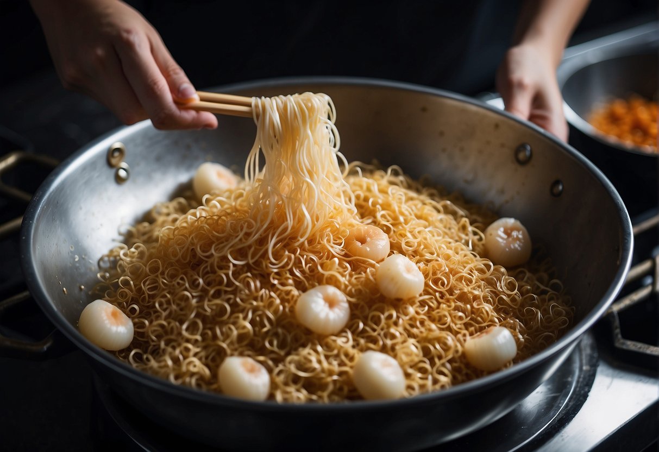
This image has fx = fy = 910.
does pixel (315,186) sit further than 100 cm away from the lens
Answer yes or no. No
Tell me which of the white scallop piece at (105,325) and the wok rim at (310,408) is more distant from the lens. The white scallop piece
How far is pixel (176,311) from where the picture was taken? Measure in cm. 63.2 cm
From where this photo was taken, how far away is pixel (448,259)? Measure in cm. 67.1 cm
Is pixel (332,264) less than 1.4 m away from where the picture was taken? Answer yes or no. Yes
